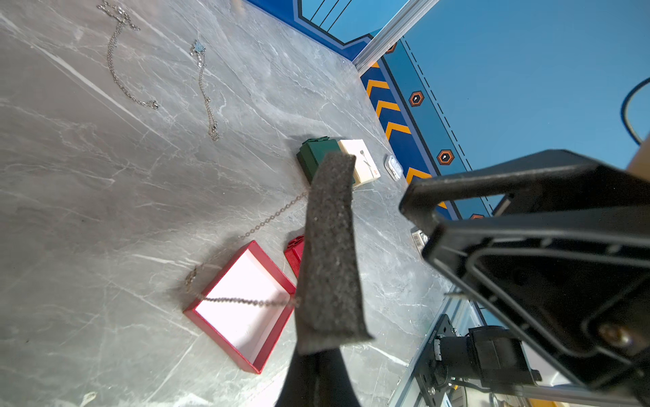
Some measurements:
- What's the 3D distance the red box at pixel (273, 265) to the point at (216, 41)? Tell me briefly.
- Roughly 338 mm in a straight line.
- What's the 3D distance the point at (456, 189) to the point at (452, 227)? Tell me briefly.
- Roughly 31 mm in a straight line.
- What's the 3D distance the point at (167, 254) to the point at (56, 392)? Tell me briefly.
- Roughly 99 mm in a straight line.
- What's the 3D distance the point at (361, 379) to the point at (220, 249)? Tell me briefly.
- Roughly 252 mm in a straight line.
